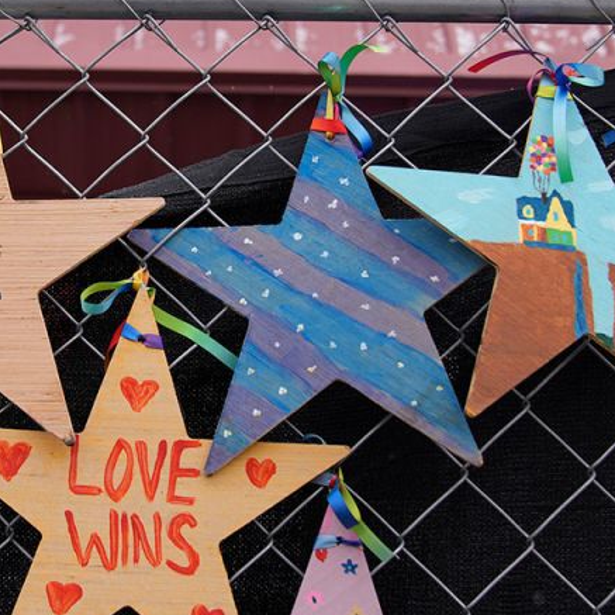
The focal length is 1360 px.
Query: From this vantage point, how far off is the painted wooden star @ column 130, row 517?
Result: Approx. 931 mm
